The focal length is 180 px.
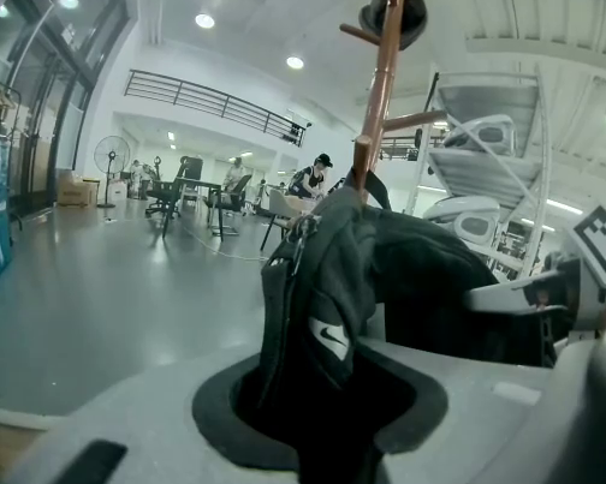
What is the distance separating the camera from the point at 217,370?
0.218ft

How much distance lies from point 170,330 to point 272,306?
116.4cm

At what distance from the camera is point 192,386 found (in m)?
0.055

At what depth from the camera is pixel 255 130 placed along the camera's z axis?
5.250m

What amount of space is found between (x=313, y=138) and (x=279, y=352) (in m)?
7.084

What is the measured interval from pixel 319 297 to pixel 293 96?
7.490 m

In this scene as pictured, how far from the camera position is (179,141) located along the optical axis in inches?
164.98

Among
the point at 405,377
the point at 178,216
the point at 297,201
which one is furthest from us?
the point at 178,216

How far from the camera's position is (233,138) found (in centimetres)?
497.0

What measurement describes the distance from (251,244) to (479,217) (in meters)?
2.414

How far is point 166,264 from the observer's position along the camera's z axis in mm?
1518

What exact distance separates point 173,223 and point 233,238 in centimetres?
126.9

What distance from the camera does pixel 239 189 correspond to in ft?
8.964

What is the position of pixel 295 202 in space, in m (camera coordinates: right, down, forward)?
(-0.094, -0.465, 2.097)

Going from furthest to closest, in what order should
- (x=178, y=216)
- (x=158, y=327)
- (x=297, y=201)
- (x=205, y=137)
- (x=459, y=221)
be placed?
(x=205, y=137)
(x=178, y=216)
(x=297, y=201)
(x=158, y=327)
(x=459, y=221)

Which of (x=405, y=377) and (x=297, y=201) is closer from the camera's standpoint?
(x=405, y=377)

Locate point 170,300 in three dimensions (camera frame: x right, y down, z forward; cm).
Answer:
(-92.8, 39.8, 108.3)

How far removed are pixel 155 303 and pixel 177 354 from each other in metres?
0.510

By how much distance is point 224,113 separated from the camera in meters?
4.584

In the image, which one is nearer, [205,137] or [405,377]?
[405,377]

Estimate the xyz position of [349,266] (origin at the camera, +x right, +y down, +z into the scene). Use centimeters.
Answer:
(2.4, 1.3, 9.2)

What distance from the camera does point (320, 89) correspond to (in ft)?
17.226

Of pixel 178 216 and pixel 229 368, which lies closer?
pixel 229 368
